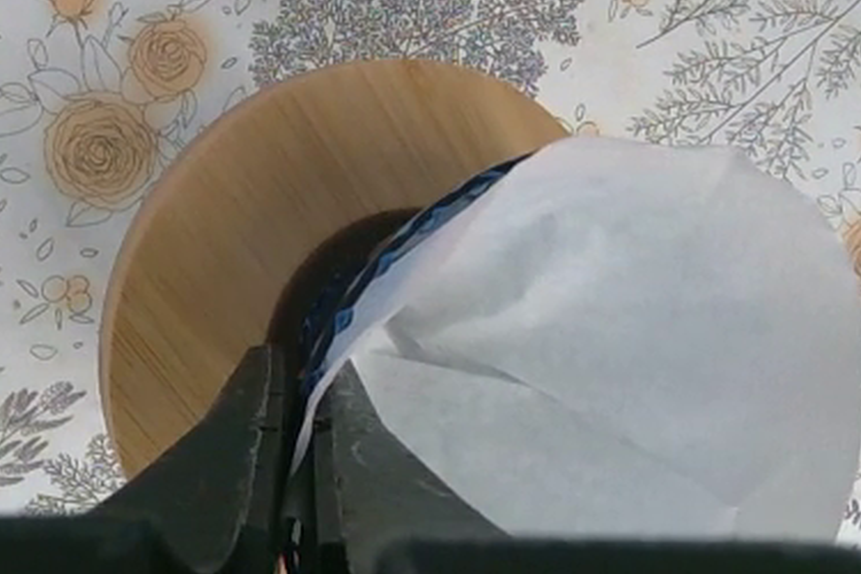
left or right the white coffee filter at [627, 340]:
Right.
